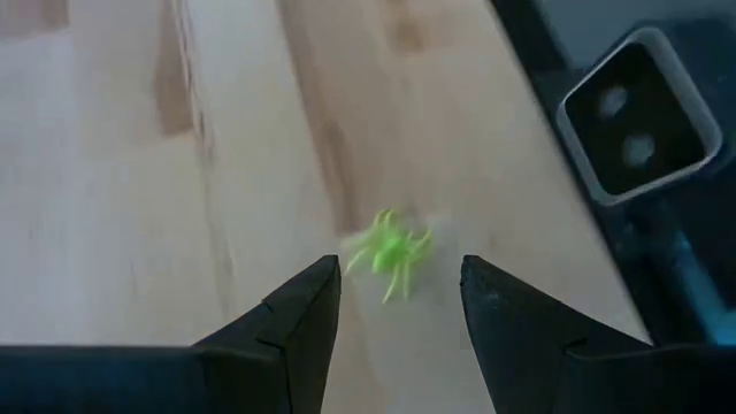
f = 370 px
What distance is the green spider from the camera at?
(1) 328 millimetres (2) 139 millimetres (3) 213 millimetres (4) 91 millimetres

(2)

Work out how far left or right the green spider is from the claw. (in millimeters)

3 millimetres left

